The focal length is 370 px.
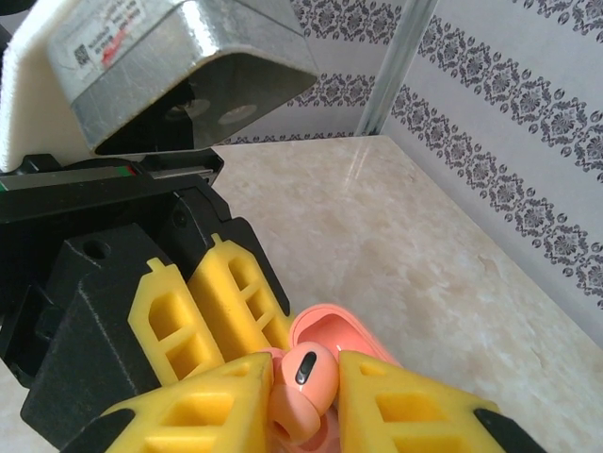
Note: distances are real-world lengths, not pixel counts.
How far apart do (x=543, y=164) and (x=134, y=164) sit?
0.617 m

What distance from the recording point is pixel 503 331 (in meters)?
0.494

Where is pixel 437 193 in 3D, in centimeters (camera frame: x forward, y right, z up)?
(69.7, 25.6, 6.9)

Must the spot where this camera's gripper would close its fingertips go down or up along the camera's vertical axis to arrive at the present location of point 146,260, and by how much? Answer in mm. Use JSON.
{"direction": "up", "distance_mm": 28}

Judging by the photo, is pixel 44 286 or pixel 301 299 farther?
pixel 301 299

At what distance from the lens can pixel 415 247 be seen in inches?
22.57

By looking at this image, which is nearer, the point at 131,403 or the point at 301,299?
the point at 131,403

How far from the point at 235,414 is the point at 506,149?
2.186 feet

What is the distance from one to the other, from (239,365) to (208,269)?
0.040 metres

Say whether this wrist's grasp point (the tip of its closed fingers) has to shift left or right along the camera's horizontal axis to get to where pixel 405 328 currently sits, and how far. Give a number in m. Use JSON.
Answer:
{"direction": "right", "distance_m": 0.128}

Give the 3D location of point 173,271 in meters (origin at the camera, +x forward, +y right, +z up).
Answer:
(0.100, -0.035, -0.011)

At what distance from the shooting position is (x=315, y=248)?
1.710 ft

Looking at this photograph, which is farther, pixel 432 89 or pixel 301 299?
pixel 432 89

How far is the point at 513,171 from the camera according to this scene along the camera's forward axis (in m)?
0.600

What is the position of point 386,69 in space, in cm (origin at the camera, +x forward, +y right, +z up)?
(76.4, 17.6, 33.3)

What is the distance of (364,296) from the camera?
481 millimetres

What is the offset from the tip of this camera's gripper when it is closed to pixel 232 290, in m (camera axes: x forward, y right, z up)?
(0.021, -0.022, 0.017)

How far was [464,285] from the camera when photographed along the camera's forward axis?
540 mm

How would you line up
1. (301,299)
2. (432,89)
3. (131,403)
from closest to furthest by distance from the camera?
(131,403) < (301,299) < (432,89)

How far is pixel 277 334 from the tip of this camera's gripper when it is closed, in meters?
0.028

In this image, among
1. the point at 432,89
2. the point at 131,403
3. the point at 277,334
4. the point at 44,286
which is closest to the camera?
the point at 131,403

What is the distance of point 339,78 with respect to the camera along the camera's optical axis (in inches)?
29.15

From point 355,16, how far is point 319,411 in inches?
28.31

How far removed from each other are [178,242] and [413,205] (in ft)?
1.920

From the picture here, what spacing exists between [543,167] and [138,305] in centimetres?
63.4

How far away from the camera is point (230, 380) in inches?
2.92

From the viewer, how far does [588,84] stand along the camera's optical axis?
0.496m
